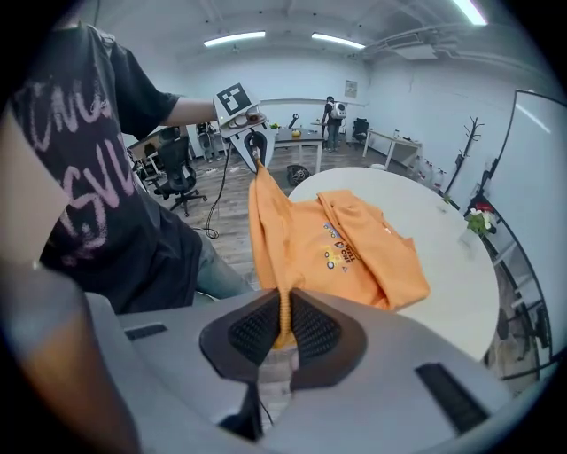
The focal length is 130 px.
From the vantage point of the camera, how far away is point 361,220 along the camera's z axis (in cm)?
35.6

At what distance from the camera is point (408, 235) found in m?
0.346

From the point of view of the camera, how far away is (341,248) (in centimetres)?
32.0

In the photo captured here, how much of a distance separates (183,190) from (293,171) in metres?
1.618

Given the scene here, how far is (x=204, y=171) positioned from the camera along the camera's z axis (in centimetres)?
280.1

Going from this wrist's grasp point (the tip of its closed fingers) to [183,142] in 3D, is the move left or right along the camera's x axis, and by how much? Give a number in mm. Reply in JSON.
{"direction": "left", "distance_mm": 1247}

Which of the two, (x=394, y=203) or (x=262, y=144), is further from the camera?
(x=394, y=203)

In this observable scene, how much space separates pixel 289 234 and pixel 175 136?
5.759 ft

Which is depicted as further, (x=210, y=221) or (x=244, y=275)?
(x=210, y=221)

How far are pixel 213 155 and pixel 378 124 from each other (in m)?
5.190

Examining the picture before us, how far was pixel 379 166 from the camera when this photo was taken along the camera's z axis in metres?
2.162

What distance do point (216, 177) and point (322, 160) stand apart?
2371 mm

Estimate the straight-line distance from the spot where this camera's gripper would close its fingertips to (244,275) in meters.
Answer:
1.078

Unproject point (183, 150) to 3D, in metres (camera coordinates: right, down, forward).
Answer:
(-1.282, -0.903, 1.261)

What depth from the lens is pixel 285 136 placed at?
143.7 cm

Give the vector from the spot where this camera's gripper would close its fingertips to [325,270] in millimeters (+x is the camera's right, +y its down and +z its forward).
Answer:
(90, 53, 180)

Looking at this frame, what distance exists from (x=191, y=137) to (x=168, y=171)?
138.49 inches

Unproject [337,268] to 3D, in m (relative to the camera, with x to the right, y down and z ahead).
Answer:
(0.113, 0.102, 0.288)

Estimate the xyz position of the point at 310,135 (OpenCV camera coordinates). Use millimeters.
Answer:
(277, -1128, 1502)

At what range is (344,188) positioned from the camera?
548 millimetres

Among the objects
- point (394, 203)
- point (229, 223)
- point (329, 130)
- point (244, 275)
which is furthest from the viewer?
point (329, 130)

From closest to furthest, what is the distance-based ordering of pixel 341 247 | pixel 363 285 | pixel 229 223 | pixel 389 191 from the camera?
1. pixel 363 285
2. pixel 341 247
3. pixel 389 191
4. pixel 229 223

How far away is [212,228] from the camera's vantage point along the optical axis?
144.1 cm

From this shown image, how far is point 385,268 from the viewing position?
0.862 feet

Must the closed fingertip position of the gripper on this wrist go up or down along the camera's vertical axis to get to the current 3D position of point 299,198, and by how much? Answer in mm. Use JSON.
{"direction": "up", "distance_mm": 151}

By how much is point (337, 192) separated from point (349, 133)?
201.42 inches

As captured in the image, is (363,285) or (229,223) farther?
(229,223)
